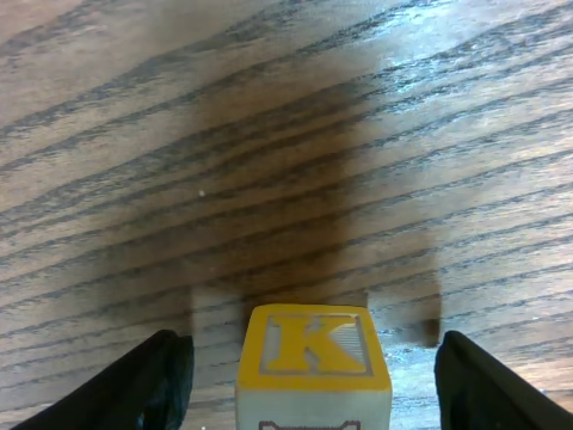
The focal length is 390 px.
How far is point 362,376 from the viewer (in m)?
0.075

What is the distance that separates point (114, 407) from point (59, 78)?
0.227ft

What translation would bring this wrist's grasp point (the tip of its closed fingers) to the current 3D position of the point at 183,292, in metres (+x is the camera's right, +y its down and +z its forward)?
(-0.029, -0.014, 0.005)

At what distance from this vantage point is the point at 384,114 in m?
0.084

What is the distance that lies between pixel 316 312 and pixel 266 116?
48 millimetres

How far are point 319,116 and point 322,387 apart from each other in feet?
0.182

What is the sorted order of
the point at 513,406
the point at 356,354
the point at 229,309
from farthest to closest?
the point at 229,309 > the point at 356,354 > the point at 513,406

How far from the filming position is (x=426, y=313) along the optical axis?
9.8 cm

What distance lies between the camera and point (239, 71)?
8.4 centimetres

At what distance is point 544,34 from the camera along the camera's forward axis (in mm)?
77

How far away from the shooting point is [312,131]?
86 mm

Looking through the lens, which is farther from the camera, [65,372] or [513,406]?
[65,372]

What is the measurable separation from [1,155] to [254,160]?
0.060 m

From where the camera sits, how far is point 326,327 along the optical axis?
9.0cm

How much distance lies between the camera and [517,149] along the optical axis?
0.084 m

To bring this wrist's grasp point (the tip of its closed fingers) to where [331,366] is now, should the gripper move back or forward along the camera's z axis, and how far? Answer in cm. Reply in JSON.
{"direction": "back", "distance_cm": 1.8}

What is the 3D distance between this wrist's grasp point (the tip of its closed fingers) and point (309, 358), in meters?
0.017

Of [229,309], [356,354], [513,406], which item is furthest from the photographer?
[229,309]

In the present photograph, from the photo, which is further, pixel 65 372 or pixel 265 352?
pixel 65 372

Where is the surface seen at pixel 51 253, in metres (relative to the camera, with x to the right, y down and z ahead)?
(-0.059, 0.010, 0.099)

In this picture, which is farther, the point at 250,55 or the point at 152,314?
the point at 152,314

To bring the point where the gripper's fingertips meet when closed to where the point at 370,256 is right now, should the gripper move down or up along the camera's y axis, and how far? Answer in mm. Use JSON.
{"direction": "up", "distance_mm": 24}

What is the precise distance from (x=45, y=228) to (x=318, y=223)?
0.220ft

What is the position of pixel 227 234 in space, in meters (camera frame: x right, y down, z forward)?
(-0.014, 0.005, 0.095)

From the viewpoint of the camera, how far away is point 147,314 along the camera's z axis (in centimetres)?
10.3

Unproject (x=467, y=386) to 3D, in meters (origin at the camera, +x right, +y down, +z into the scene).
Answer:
(0.037, 0.035, 0.076)
